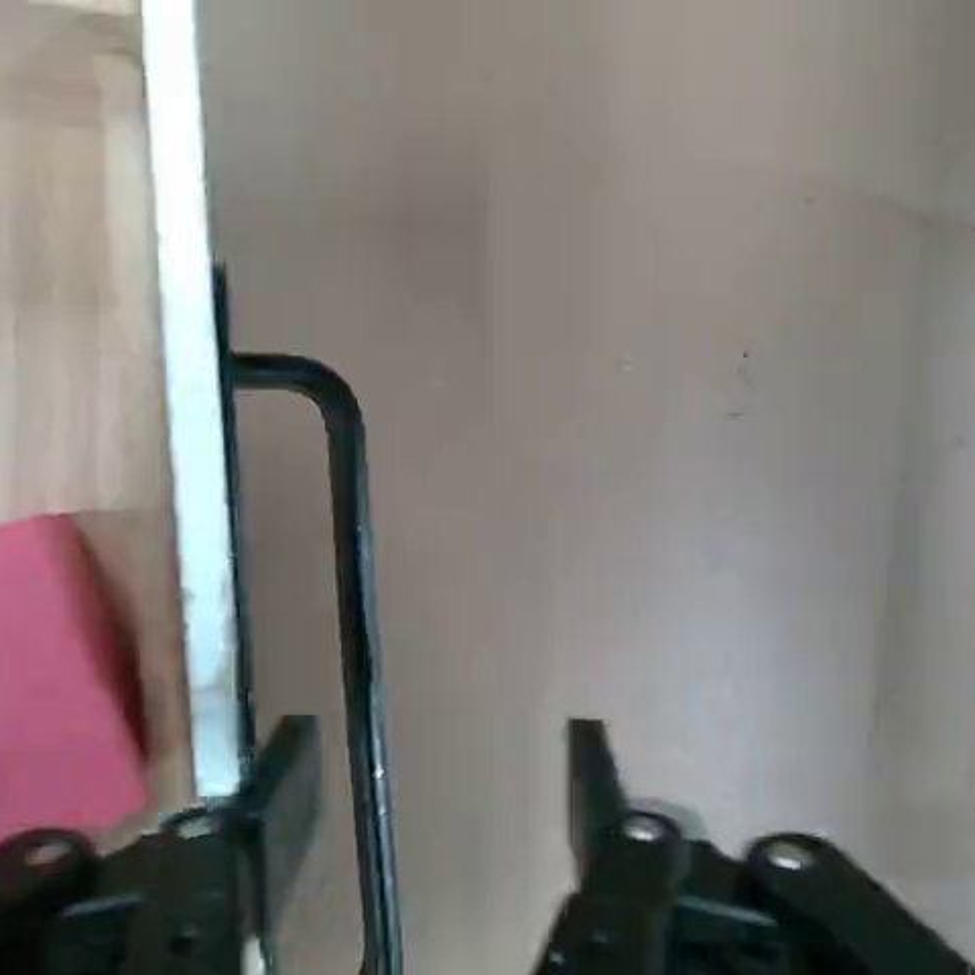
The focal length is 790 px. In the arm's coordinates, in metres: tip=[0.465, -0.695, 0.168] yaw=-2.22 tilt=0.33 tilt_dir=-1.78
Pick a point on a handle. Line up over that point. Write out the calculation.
Handle: at (356, 608)
Spot straight below the gripper: (349, 630)
Gap right in the picture ~ -0.011 m
Gap up in the picture ~ 0.023 m
Picture right, in the arm's axes = (cos(yaw), sin(yaw)) = (cos(-2.22), sin(-2.22)) = (-0.605, -0.797)
Picture up, in the arm's axes = (-sin(yaw), cos(yaw)) = (0.797, -0.605)
Move = gap right * picture right + gap up * picture up = -0.011 * (-0.605, -0.797) + 0.023 * (0.797, -0.605) = (0.025, -0.005) m
Target = tip + move = (0.465, -0.695) + (0.025, -0.005) = (0.490, -0.700) m
Distance to move = sqrt(0.025**2 + (-0.005)**2) = 0.025 m
Lined up already (within 0.02 m)? 0.025 >= 0.02, so no
